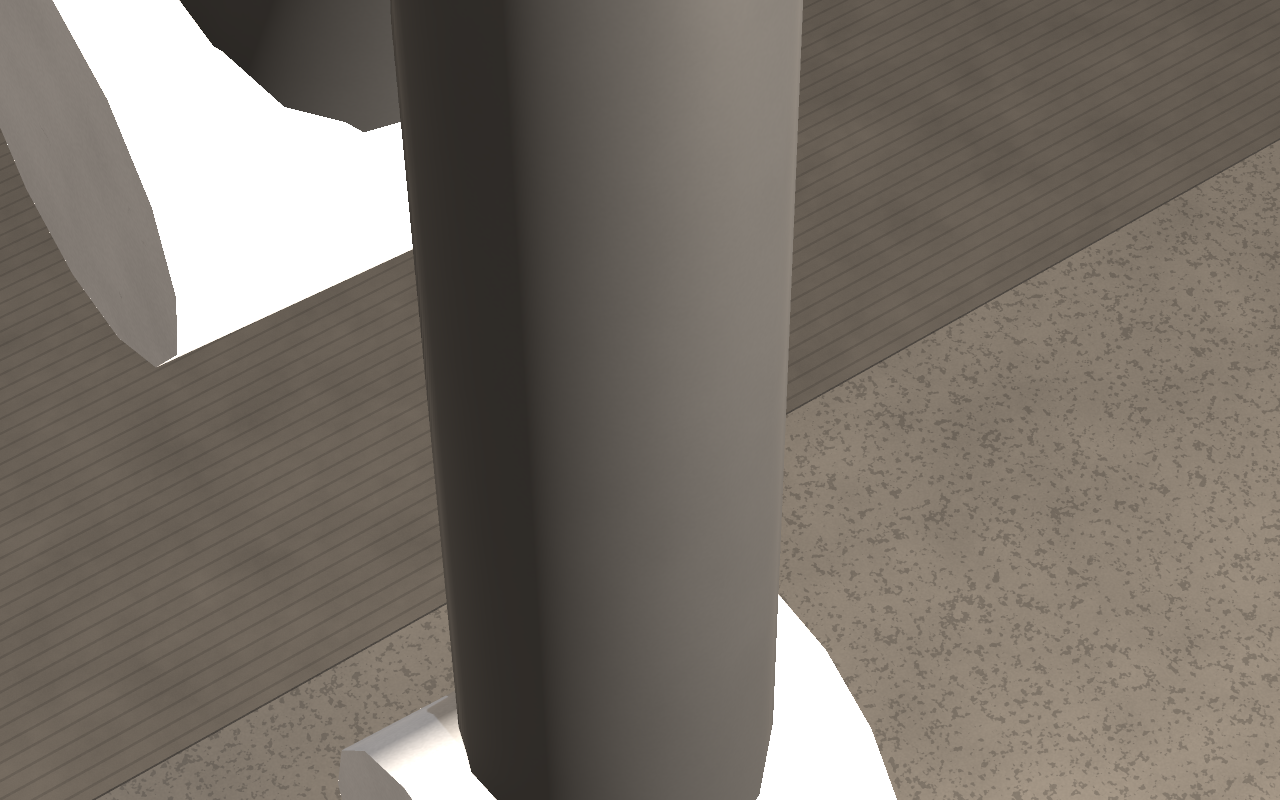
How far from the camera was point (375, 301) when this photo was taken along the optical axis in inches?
84.11

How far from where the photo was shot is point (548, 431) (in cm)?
49.4

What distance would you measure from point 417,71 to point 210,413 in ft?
5.371

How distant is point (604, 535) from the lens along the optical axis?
0.514 metres

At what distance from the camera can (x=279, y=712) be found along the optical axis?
2.883 ft

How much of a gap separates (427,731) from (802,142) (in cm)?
166.2

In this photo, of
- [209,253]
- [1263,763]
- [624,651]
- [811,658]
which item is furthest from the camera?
[1263,763]

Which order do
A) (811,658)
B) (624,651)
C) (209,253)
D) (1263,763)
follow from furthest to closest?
(1263,763) → (811,658) → (624,651) → (209,253)

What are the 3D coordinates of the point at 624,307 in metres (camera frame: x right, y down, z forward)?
(-0.002, -0.015, 0.471)

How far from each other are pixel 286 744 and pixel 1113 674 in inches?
9.78

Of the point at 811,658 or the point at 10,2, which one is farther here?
the point at 811,658

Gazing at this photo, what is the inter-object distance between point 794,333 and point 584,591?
5.244 ft

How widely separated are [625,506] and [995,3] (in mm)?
1891

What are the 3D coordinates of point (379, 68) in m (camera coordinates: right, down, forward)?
(-0.042, -0.054, 0.479)

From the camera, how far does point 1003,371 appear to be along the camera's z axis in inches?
38.08

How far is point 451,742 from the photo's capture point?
60.6 cm

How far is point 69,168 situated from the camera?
518 mm

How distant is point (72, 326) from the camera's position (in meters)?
2.120

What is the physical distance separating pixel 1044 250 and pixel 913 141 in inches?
5.71

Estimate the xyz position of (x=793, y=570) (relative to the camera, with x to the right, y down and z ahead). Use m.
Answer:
(0.048, 0.053, 0.914)

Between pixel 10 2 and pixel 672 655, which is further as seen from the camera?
pixel 672 655

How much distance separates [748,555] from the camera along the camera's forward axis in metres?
0.538
